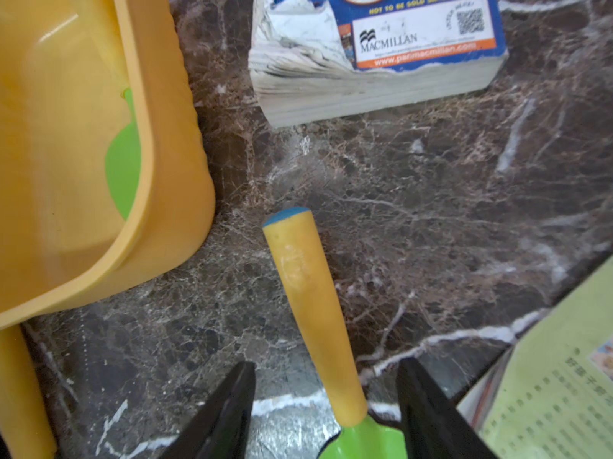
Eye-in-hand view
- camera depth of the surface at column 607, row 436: 10 centimetres
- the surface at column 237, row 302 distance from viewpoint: 16 centimetres
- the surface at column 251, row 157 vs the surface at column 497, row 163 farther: the surface at column 251, row 157
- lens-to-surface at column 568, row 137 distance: 13 centimetres
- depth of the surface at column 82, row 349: 19 centimetres
